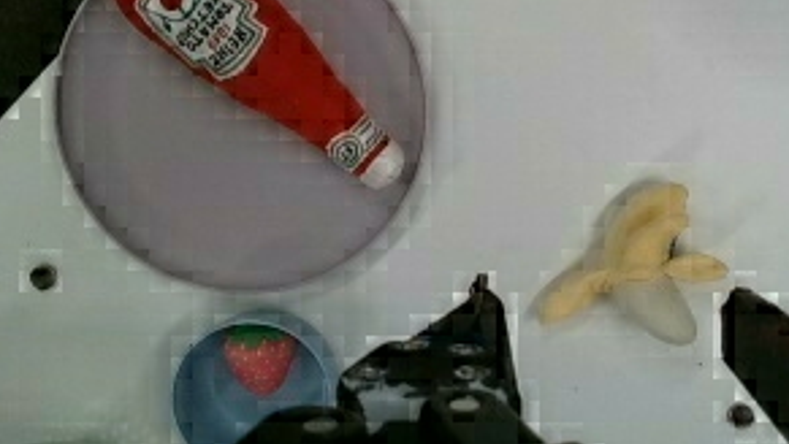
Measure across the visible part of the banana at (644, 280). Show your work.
Real size ≈ 8.4 cm
Opposite edges: (605, 246), (695, 324)
Apparent size = √((695 − 605)² + (324 − 246)²) = 119 px
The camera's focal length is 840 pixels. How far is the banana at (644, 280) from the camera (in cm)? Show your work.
Distance = focal length × real size ÷ apparent size = 840 × 8.4 ÷ 119 = 59.3 cm
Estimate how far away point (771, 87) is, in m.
0.599
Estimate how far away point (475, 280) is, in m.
0.597
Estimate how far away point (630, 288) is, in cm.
58.9
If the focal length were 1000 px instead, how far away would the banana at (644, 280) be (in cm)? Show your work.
Distance = focal length × real size ÷ apparent size = 1000 × 8.4 ÷ 119 = 70.6 cm
